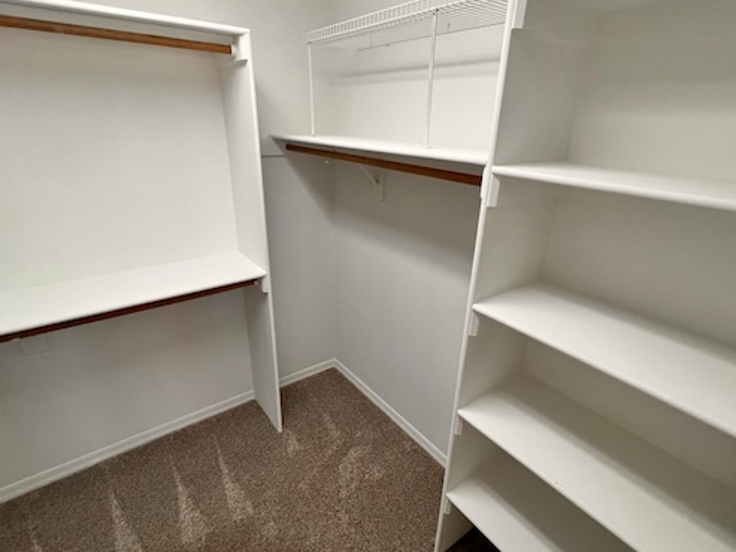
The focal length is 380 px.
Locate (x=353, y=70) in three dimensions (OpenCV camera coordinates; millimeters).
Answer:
(-74, -1079, 1992)

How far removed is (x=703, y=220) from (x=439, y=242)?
3.10 feet

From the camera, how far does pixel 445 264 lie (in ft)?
5.58

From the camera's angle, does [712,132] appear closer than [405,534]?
Yes

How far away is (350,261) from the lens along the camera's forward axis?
92.8 inches

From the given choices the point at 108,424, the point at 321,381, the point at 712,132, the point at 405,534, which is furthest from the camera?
the point at 321,381

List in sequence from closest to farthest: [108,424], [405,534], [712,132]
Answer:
1. [712,132]
2. [405,534]
3. [108,424]

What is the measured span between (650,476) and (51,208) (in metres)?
2.30

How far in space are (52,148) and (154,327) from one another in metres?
0.90

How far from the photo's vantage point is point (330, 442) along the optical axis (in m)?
2.10

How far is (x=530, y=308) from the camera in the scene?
1.11 metres

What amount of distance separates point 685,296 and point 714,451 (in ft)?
1.37

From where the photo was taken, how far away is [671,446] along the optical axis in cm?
105

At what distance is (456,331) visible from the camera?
172cm

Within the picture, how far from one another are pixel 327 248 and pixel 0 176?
4.94 feet

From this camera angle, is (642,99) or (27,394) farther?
(27,394)

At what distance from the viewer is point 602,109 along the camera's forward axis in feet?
3.42

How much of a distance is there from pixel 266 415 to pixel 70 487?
94cm

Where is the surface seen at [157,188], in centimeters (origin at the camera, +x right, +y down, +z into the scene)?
(-98, -41, 179)

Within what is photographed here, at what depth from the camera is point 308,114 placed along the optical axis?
2.13 m

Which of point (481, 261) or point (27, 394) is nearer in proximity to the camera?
point (481, 261)

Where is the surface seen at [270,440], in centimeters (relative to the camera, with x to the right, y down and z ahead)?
(-54, 92, 212)

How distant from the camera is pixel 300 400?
2.41 metres
